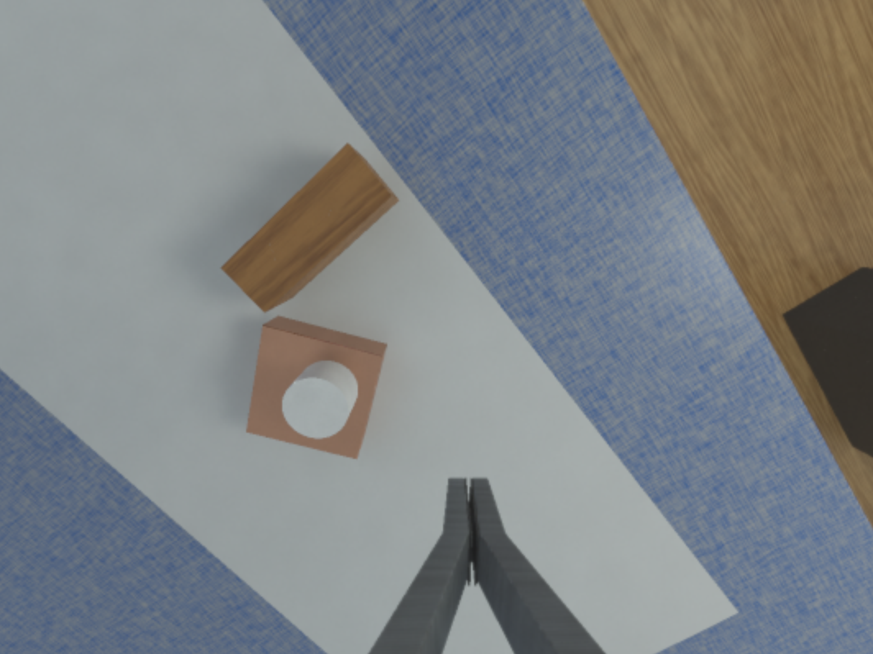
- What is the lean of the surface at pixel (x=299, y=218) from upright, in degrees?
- approximately 90°
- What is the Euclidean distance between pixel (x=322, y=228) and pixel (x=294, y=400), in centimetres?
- approximately 9.8 cm
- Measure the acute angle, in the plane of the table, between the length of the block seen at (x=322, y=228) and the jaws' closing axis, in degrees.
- approximately 40°
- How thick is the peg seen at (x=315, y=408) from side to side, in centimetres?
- approximately 3.8 cm
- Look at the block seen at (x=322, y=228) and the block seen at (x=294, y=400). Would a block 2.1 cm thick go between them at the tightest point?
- nope
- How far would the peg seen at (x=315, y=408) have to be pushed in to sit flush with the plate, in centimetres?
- approximately 2.8 cm
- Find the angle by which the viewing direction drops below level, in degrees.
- approximately 74°
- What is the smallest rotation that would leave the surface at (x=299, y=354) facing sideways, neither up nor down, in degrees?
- approximately 90°
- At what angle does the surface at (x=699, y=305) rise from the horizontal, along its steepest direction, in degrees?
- approximately 0°
